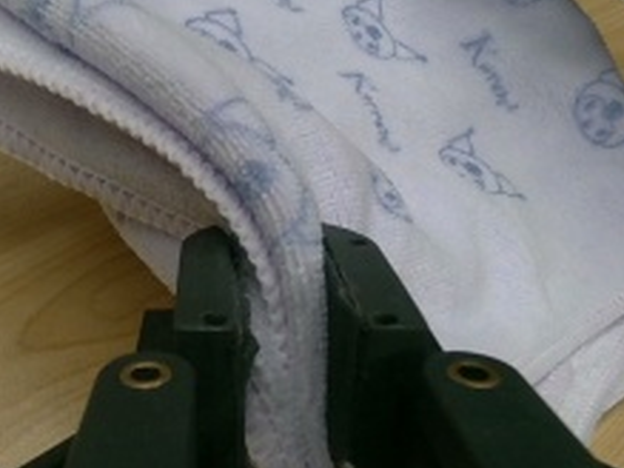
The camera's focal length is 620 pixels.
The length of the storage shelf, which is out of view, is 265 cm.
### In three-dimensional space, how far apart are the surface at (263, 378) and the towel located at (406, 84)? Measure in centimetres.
12.6 cm

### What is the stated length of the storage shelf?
265 cm

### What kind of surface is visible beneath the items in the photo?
A light wood-grain surface

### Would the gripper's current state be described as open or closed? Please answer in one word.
Closed

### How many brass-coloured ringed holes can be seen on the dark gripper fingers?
There are two brass-coloured ringed holes.

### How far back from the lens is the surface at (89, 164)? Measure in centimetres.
11.3 cm

